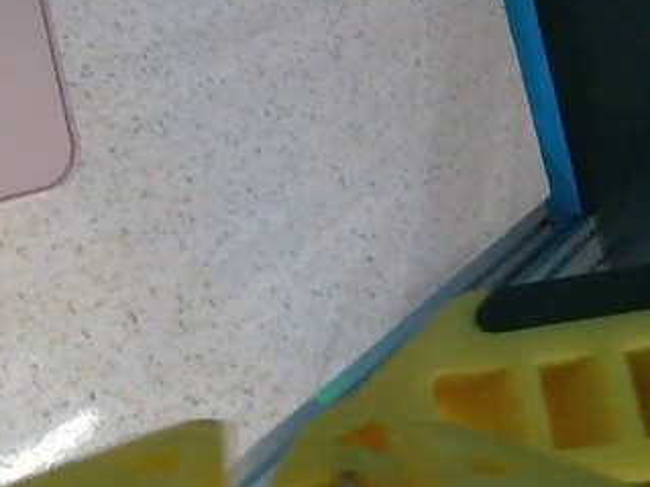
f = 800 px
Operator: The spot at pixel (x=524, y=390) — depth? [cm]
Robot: Approximately 9.9 centimeters
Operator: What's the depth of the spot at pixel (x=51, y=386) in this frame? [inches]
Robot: Approximately 14.6 inches
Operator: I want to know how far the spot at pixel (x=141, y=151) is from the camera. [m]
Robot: Approximately 0.398 meters
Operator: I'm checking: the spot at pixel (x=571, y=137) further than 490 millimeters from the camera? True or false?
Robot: True
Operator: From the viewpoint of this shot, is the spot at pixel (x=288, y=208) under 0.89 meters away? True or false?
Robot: True
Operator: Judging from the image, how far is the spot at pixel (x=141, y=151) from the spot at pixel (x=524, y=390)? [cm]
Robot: Approximately 32.8 centimeters
